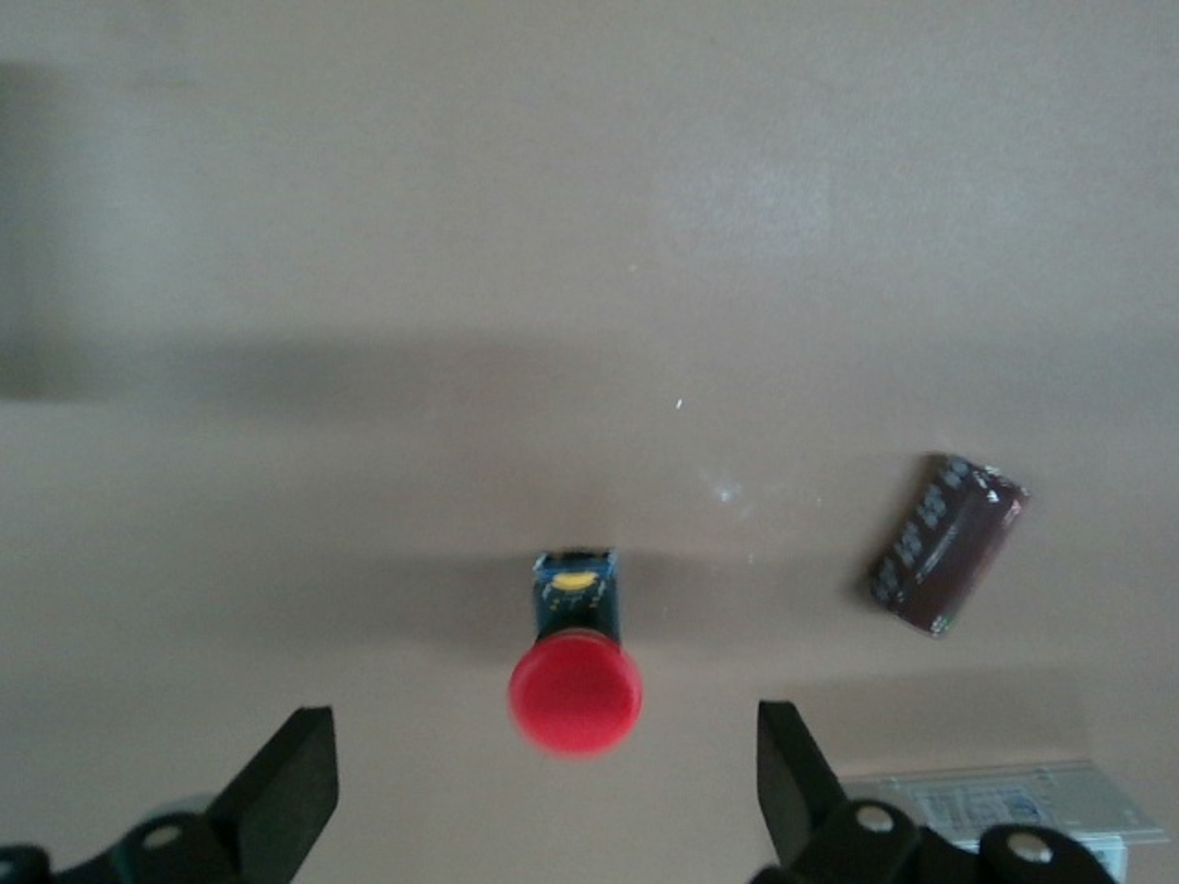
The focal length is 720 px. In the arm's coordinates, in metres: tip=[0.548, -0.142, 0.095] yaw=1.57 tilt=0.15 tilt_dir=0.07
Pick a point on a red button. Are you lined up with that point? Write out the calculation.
Red button: pixel (573, 691)
Going straight down, the gripper lands at: (560, 594)
Gap right in the picture ≈ 0.004 m
Gap up in the picture ≈ -0.017 m
Picture right, in the arm's axes = (cos(yaw), sin(yaw)) = (cos(1.57), sin(1.57)) = (0.001, 1.000)
Picture up, in the arm's axes = (-sin(yaw), cos(yaw)) = (-1.000, 0.001)
Move = gap right × picture right + gap up × picture up = 0.004 × (0.001, 1.000) + (-0.017) × (-1.000, 0.001) = (0.017, 0.004) m
New position = tip + move = (0.548, -0.142) + (0.017, 0.004) = (0.565, -0.138) m
Distance to move = √(0.017² + 0.004²) = 0.017 m
Lined up (within 0.02 m)? 0.017 < 0.02, so yes
